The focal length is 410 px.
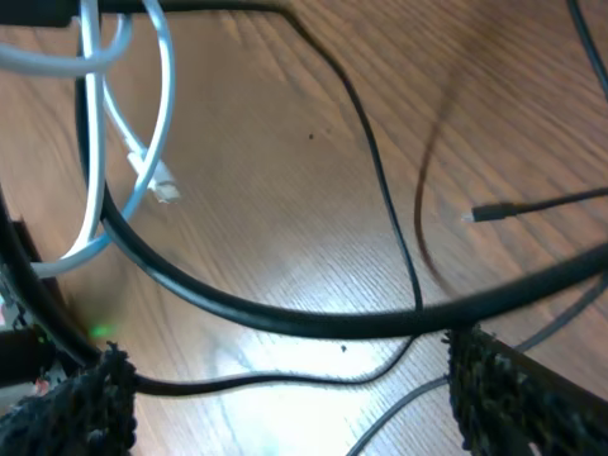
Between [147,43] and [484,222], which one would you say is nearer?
[484,222]

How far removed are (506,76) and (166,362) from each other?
37.7 centimetres

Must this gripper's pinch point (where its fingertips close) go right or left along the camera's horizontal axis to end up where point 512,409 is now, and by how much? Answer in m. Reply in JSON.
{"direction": "right", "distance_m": 0.043}

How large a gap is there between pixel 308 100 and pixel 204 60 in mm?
136

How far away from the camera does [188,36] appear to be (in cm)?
42.3

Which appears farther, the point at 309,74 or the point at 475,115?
the point at 309,74

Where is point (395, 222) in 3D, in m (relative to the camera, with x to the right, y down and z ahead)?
(0.066, -0.004, 0.304)

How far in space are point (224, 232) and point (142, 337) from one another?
15.2 centimetres

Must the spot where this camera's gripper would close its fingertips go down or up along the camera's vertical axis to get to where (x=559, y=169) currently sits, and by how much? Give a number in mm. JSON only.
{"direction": "up", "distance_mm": 70}

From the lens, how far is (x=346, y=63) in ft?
1.095

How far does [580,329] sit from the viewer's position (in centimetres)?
24.8

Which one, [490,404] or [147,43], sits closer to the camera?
[490,404]

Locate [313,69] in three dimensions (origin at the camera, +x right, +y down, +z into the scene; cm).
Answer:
(0.7, -13.4, 34.7)

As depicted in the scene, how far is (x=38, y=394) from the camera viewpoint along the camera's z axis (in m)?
0.447

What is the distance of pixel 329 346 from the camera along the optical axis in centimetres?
32.0

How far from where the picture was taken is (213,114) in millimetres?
397

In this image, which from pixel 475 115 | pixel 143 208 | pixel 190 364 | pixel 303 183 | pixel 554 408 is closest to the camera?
pixel 554 408

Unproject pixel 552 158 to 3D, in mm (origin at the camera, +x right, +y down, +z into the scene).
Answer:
(152, -43, 262)

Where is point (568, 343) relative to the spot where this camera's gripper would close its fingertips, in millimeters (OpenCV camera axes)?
(161, 33, 156)

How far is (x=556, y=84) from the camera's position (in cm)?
26.4

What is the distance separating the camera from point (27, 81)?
1.901 ft

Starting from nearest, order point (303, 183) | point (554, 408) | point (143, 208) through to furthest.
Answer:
point (554, 408) → point (303, 183) → point (143, 208)

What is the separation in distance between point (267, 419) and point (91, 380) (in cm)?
29.3

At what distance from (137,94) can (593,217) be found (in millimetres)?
438

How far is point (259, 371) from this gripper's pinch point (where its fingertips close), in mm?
270

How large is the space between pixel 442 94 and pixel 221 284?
0.791 ft

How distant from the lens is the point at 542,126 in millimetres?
266
